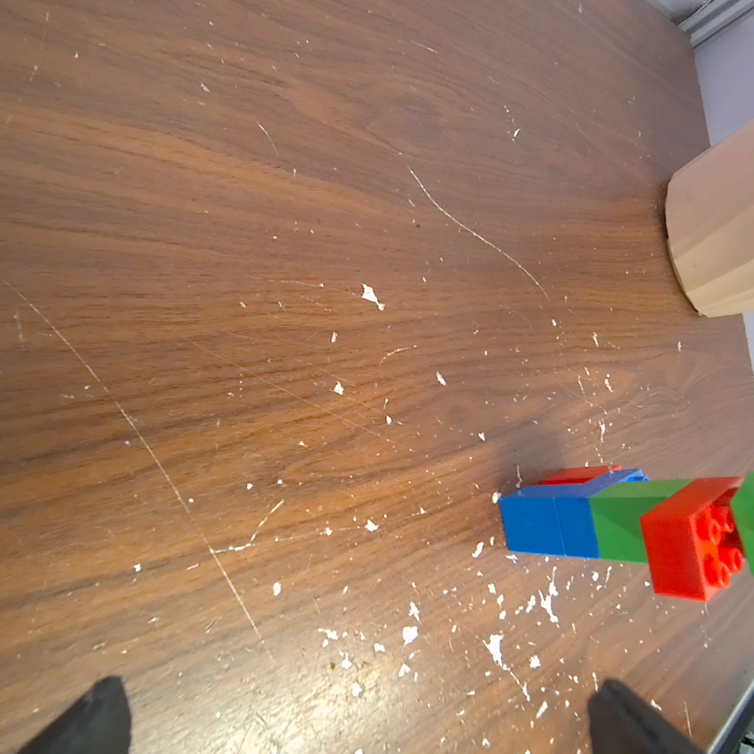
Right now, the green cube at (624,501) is 19.2 cm from the gripper tips.
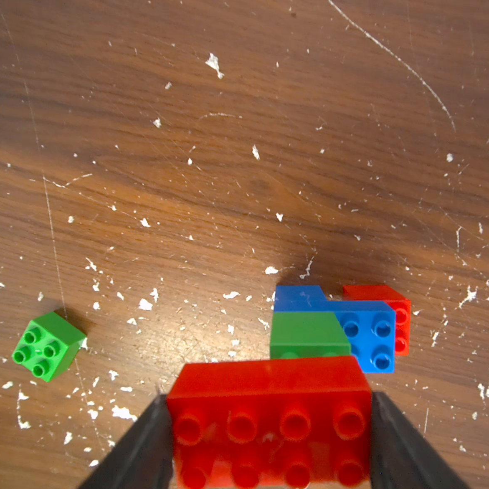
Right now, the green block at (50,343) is 18.3 cm from the gripper tips.
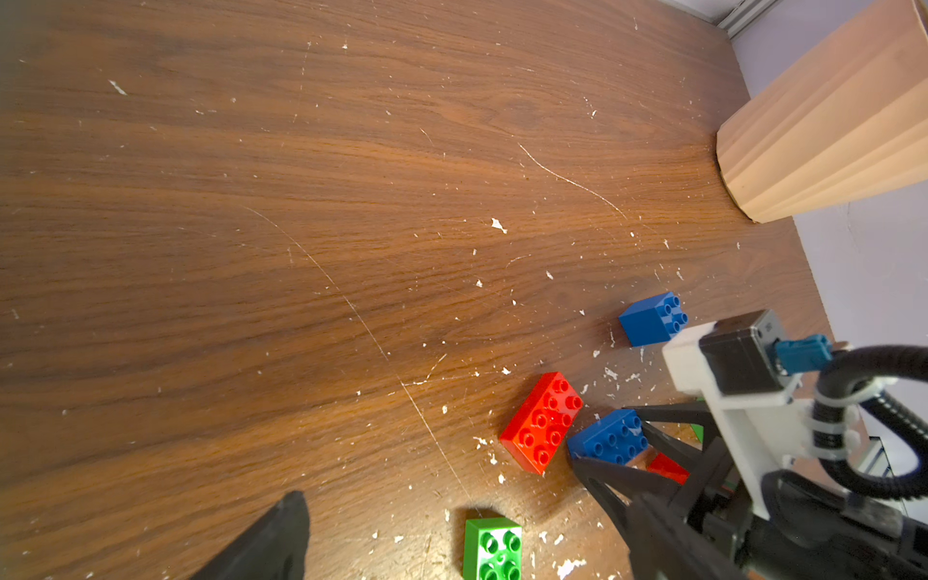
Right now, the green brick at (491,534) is 13.2 cm from the gripper tips.
